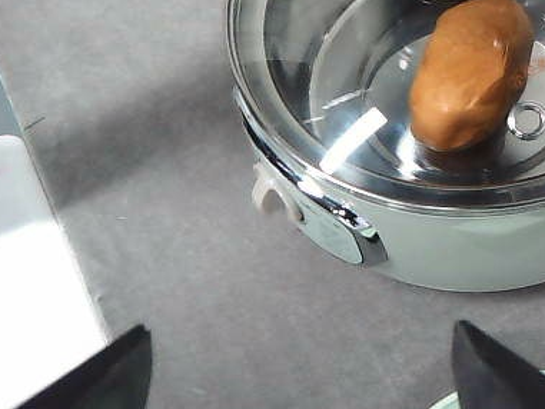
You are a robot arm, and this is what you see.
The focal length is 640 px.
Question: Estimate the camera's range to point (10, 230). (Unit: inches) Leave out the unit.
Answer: 19.2

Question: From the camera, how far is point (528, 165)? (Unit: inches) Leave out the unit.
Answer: 14.2

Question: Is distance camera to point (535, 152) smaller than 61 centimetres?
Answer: Yes

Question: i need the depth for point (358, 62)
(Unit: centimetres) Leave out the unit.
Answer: 41.8

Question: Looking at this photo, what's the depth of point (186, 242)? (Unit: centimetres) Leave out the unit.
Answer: 44.6

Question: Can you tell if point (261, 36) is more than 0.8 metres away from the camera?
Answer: No

